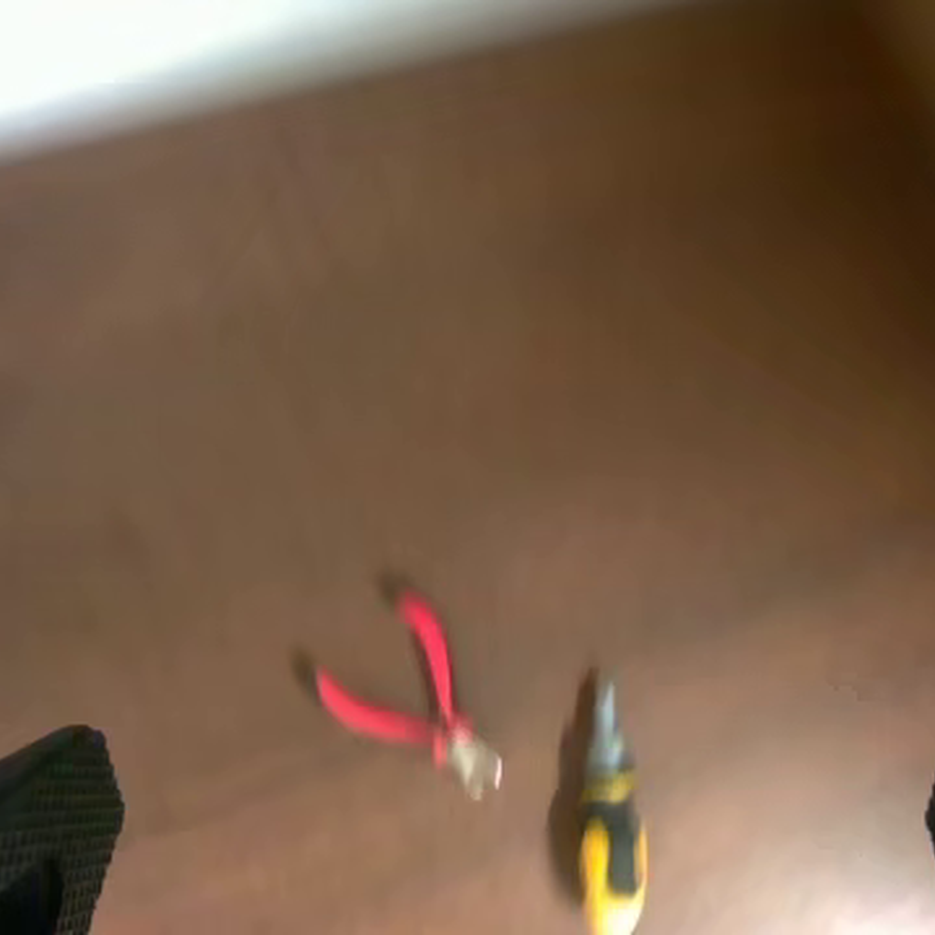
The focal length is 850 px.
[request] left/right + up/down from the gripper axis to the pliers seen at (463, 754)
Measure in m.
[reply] Shift 0.031 m left and 0.233 m down.
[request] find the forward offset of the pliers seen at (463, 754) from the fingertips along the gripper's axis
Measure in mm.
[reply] About 248 mm, forward only.
